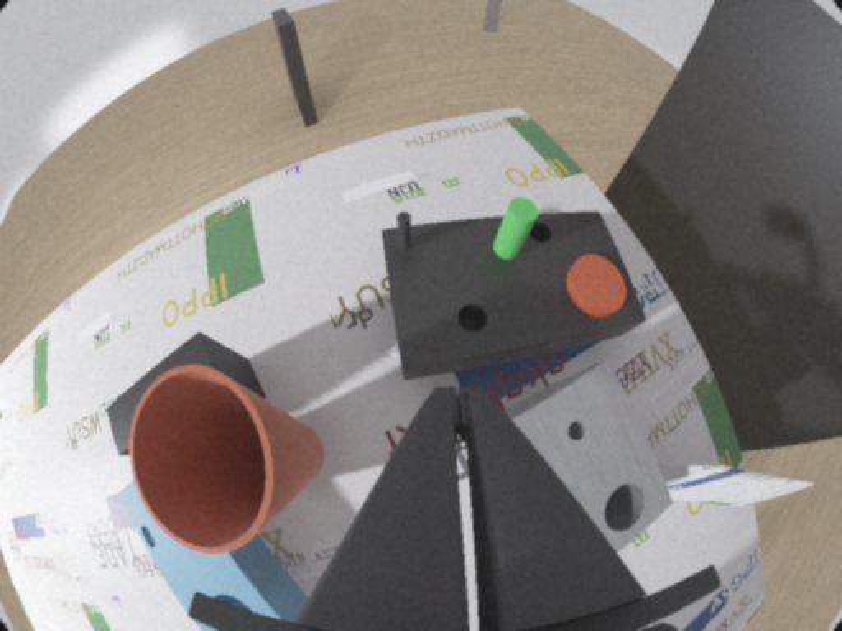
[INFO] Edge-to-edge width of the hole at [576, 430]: 0.8 cm
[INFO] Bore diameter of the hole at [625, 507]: 2.2 cm
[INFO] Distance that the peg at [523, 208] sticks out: 3.7 cm
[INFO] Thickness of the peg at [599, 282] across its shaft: 3.8 cm
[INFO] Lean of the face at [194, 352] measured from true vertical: 89°
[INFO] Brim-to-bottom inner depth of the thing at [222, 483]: 9.7 cm
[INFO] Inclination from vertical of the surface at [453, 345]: 90°
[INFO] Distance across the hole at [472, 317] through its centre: 1.6 cm
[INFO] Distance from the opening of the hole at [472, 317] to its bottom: 1.9 cm
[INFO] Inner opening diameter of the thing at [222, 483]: 5.9 cm
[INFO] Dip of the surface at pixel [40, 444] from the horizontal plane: 0°
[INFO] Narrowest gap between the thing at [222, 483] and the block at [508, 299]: 5.6 cm
